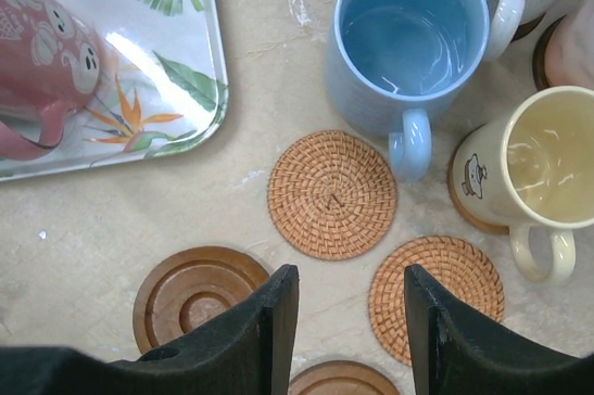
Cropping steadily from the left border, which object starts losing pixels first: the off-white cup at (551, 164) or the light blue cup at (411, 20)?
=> The light blue cup
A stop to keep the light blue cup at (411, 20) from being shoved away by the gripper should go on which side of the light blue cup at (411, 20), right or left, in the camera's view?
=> Right
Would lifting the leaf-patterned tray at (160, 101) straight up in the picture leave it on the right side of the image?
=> No
